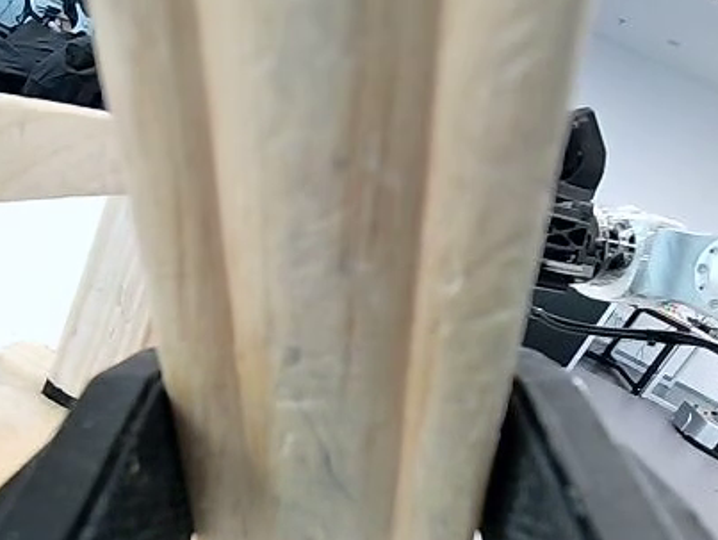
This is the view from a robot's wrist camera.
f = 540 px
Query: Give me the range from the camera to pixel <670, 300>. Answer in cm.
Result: 32.5 centimeters.
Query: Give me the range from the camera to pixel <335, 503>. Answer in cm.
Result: 6.9 centimeters.
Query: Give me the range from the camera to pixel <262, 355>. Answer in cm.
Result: 6.3 centimeters.
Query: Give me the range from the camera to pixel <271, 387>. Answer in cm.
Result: 6.4 centimeters.
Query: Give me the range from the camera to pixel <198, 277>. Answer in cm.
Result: 6.2 centimeters.
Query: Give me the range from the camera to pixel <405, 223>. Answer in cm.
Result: 5.8 centimeters.
